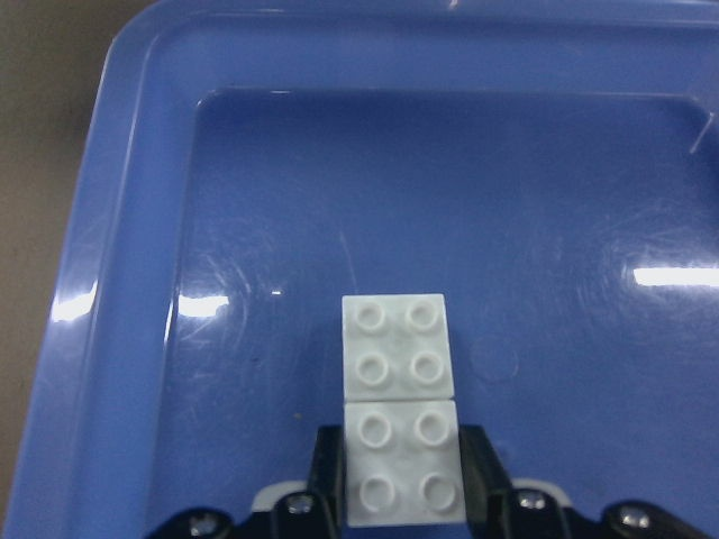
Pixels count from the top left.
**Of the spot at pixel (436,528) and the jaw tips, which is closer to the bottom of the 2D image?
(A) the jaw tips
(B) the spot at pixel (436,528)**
(B)

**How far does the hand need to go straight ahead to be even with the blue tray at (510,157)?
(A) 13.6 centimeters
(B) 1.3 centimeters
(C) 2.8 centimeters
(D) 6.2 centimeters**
(D)

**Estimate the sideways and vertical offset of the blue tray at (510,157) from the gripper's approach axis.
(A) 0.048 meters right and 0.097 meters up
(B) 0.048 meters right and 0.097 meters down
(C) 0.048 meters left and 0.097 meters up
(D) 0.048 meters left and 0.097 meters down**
(A)

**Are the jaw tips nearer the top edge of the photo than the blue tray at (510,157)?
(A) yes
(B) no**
(B)

